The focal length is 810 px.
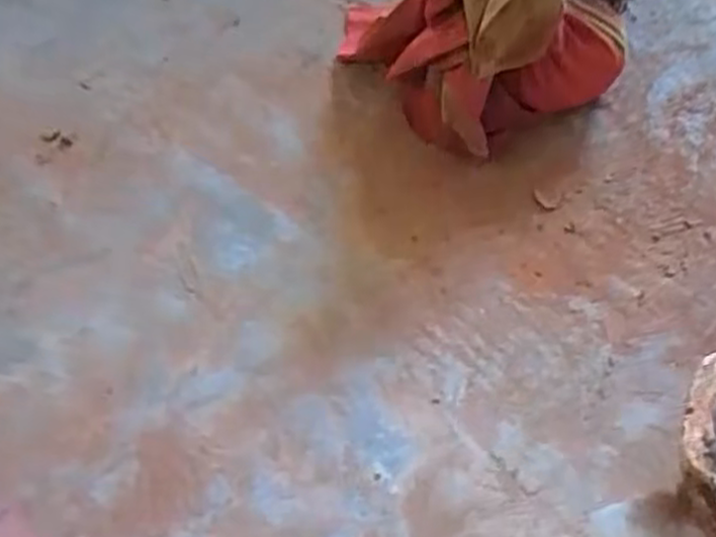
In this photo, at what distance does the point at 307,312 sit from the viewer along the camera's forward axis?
544 mm

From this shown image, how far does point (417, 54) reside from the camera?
581mm

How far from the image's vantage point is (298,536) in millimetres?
463

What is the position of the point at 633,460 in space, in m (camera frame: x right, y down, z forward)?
(0.163, 0.114, 0.463)

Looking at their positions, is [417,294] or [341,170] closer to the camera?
[417,294]

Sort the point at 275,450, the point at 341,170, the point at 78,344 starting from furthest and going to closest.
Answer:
the point at 341,170, the point at 78,344, the point at 275,450

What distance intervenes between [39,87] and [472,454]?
43.3 centimetres

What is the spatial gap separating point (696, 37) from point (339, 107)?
0.284m

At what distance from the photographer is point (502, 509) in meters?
0.460

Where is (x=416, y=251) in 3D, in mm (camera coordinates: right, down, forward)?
(41, -12, 556)

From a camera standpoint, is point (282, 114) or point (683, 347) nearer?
point (683, 347)

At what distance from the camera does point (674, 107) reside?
1.936ft

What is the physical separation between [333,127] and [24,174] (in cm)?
22.9

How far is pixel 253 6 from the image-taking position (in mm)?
725

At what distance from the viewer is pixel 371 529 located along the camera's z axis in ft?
1.521

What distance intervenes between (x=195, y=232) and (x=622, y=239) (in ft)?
0.991

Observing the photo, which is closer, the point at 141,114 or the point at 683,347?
the point at 683,347

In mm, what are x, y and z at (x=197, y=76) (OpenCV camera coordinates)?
(-123, -149, 649)

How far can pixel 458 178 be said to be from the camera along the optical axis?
1.936 feet

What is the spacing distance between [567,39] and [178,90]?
0.976 ft

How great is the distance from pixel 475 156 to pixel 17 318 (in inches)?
13.13

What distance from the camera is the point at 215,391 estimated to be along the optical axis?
1.701 feet

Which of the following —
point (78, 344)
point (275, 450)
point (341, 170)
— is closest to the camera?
point (275, 450)
